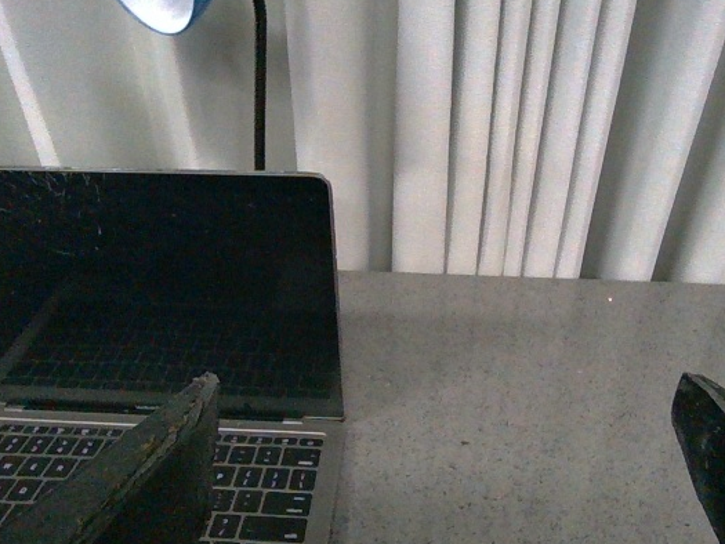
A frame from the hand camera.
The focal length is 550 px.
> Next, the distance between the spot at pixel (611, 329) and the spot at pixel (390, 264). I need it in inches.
They're about 10.2 in apart.
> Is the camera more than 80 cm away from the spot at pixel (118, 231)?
no
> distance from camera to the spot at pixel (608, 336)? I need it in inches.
20.6 in.
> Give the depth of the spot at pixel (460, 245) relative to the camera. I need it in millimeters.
Approximately 607 mm.
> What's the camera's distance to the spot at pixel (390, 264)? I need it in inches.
It's about 26.1 in away.
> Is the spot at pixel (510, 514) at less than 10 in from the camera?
no
